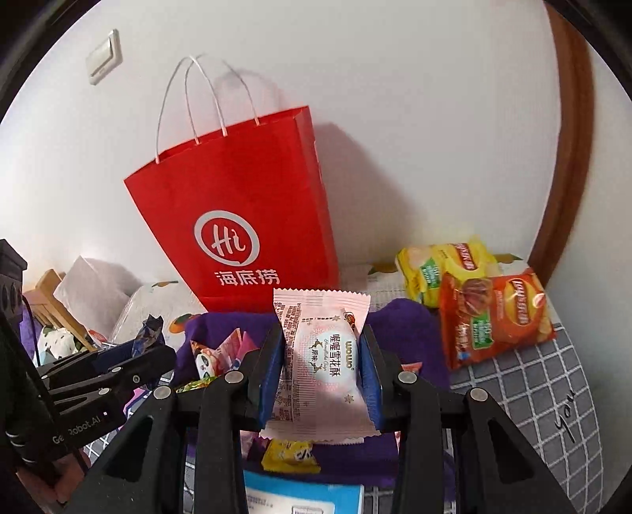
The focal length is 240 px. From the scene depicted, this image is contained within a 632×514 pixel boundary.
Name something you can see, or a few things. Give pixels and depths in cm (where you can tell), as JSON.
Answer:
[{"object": "purple cloth", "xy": [399, 320], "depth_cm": 29.4}, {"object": "yellow chip bag", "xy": [446, 269], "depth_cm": 31.3}, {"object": "orange chip bag", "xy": [494, 316], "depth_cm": 24.2}, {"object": "bed cover", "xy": [529, 380]}, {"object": "pale pink wrapped pastry", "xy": [322, 356], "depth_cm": 10.0}]

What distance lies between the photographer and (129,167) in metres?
0.311

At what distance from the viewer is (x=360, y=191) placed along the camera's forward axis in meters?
0.357

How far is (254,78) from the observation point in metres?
0.241

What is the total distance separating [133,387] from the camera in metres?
0.097

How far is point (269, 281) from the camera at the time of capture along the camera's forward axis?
0.316 metres

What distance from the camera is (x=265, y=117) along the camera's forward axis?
0.889 ft

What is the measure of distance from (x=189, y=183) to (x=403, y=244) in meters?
0.351

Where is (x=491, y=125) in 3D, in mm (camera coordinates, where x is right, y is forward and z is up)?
(266, 258, 223)

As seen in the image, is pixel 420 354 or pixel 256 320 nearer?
pixel 420 354

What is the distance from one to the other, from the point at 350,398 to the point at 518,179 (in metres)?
0.463

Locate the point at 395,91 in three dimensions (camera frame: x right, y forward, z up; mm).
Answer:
(99, 250, 236)

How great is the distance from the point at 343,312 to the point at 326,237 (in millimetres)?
196

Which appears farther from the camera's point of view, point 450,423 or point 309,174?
point 309,174

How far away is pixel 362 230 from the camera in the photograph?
0.402 metres

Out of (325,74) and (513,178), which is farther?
(513,178)

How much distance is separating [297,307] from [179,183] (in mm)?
204

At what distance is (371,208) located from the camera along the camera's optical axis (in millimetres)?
374
